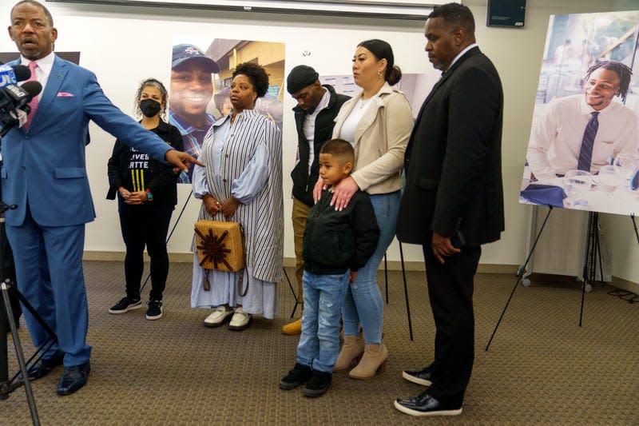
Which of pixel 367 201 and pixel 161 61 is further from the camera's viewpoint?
pixel 161 61

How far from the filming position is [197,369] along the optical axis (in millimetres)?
2578

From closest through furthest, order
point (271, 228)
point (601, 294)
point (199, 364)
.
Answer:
point (199, 364), point (271, 228), point (601, 294)

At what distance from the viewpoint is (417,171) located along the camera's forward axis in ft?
6.88

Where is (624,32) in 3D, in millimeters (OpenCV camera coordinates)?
(1897, -1124, 3283)

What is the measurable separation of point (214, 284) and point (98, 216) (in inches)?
100

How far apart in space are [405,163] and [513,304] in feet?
7.75

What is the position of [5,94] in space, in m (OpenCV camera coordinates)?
(-1.06, -0.40, 1.78)

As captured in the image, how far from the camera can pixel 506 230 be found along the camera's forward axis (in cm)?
534

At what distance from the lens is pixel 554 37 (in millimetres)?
3551

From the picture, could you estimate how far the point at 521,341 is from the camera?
3207mm

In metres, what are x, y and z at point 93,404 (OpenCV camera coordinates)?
(-0.93, 0.79, 2.17)

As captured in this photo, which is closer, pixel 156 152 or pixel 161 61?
pixel 156 152

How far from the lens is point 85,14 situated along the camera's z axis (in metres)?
4.95

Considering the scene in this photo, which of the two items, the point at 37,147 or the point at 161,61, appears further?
the point at 161,61

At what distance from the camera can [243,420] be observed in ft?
6.82

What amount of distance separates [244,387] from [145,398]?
1.40 ft

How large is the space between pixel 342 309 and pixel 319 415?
22.4 inches

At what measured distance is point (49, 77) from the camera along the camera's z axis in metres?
2.25

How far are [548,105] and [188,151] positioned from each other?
125 inches

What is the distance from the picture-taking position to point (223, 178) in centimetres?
314

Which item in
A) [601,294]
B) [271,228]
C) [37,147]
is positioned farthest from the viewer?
[601,294]

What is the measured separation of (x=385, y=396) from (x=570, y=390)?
910 mm
